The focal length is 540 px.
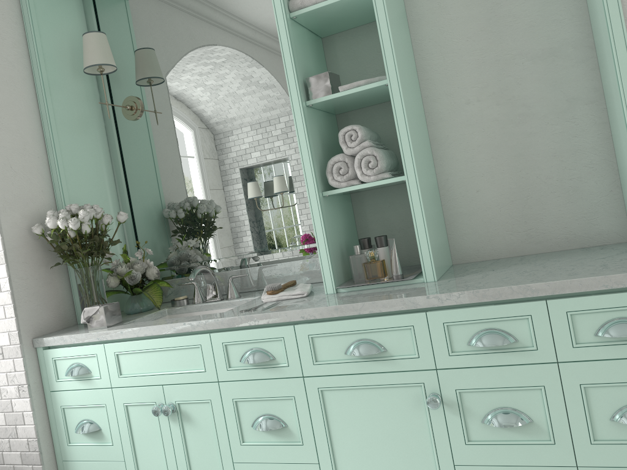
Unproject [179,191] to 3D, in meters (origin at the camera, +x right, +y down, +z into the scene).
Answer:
(-0.79, -0.12, 3.21)

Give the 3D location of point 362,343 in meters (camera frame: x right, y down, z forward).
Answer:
(0.19, 0.50, 2.05)

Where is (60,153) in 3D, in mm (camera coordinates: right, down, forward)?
(-1406, -328, 3021)

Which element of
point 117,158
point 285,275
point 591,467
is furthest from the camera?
point 117,158

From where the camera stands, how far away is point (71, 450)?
2.68 m

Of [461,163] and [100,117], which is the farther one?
[100,117]

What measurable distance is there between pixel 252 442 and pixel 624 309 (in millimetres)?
1514

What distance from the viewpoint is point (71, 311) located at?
117 inches

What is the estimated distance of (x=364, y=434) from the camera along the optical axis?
209cm

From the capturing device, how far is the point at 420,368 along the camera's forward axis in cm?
198

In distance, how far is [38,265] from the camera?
9.31 ft

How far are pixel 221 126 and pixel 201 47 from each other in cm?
47

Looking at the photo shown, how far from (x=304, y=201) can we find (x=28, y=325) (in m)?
1.53

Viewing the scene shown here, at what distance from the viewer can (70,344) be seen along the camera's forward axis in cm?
269

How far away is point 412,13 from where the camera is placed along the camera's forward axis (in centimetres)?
262

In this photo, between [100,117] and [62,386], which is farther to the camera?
[100,117]

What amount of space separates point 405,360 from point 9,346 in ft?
6.49

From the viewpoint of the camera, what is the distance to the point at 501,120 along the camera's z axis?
2503 millimetres

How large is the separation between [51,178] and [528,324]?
2536 mm

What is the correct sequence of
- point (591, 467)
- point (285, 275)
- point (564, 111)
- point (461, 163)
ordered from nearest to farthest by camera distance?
1. point (591, 467)
2. point (564, 111)
3. point (461, 163)
4. point (285, 275)

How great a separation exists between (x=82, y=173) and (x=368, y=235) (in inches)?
66.7

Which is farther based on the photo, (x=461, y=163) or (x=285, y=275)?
(x=285, y=275)

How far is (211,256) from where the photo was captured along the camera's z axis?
3.15 metres
